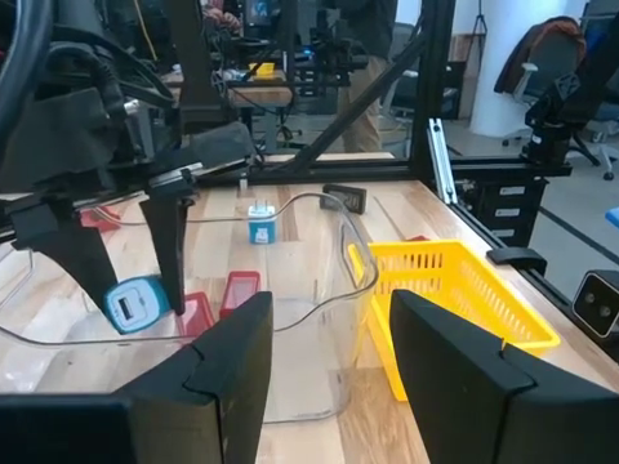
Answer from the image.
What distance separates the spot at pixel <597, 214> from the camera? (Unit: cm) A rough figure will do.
299
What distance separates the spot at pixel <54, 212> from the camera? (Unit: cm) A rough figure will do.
23
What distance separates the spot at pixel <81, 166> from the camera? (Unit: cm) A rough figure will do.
19
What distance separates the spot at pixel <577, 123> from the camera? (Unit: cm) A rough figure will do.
76
